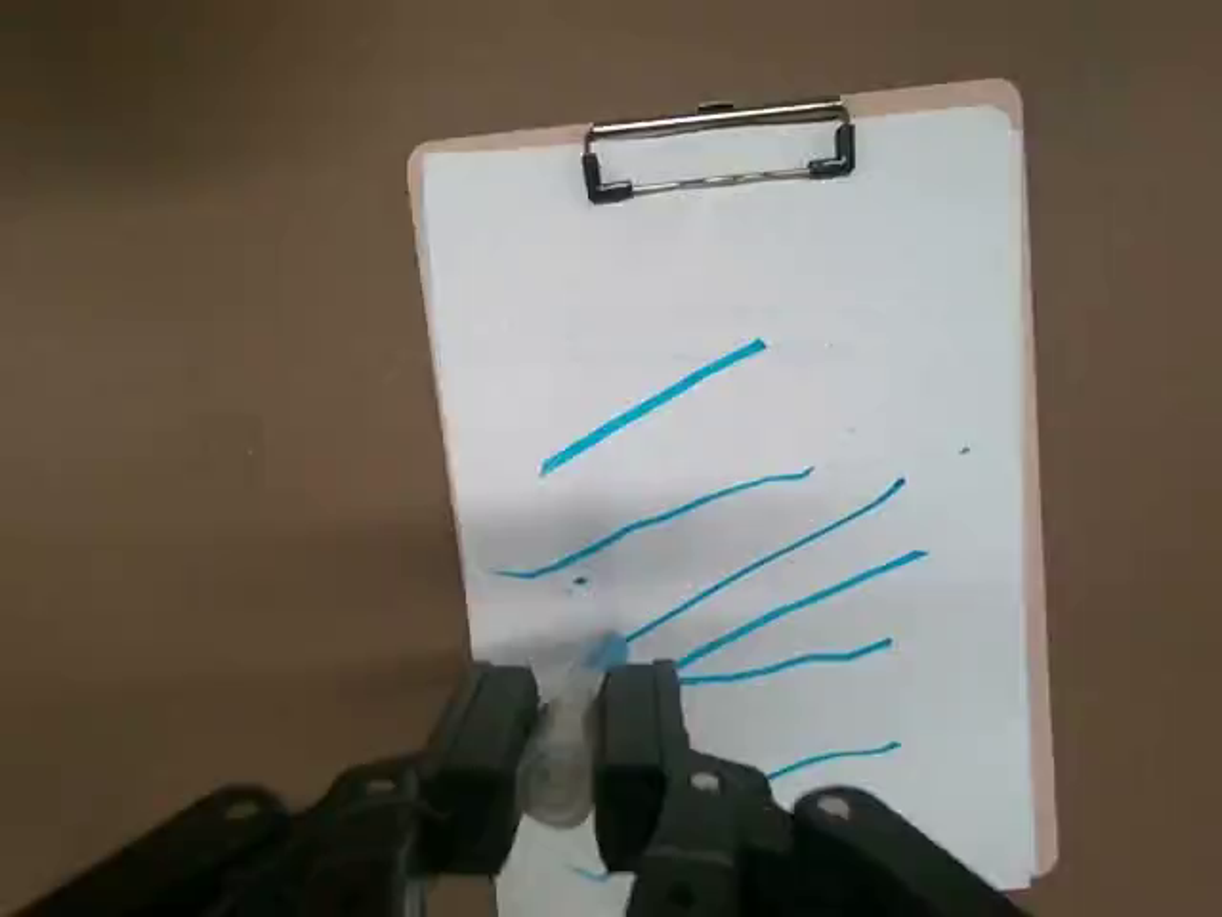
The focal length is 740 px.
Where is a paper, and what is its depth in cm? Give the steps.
Pixel: (732, 409)
Edges: (456, 516), (1025, 495)
Span in the image = sqrt((1025 - 456)^2 + (516 - 495)^2) = 569 px
Actual span: about 21.6 cm
Depth = focal length * actual span / span in the image = 740 * 21.6 / 569 = 28.1 cm
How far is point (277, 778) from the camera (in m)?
0.286
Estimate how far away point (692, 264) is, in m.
0.267
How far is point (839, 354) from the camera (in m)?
0.272
